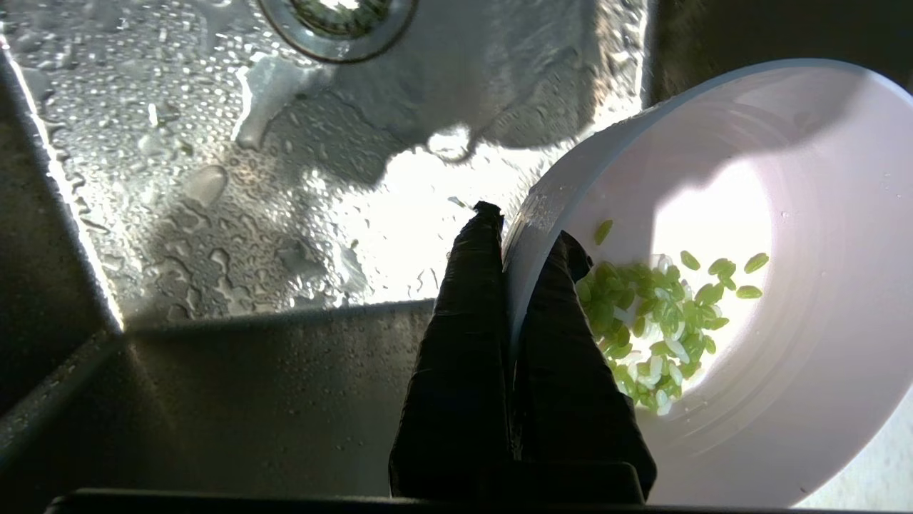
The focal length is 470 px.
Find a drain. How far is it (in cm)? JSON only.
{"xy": [340, 31], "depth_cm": 33.1}
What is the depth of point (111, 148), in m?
0.34
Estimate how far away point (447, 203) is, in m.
0.39
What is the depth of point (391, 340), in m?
0.40
